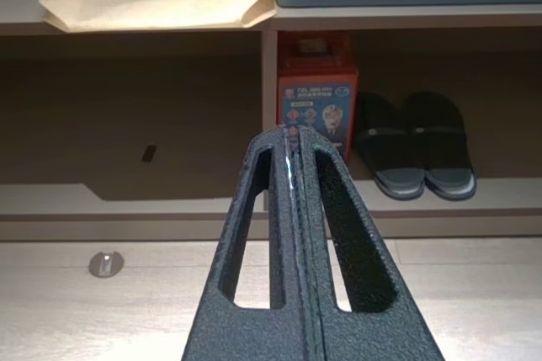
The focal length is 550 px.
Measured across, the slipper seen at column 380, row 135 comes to 10.0 centimeters.
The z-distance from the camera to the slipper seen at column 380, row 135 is 99.9 centimeters.
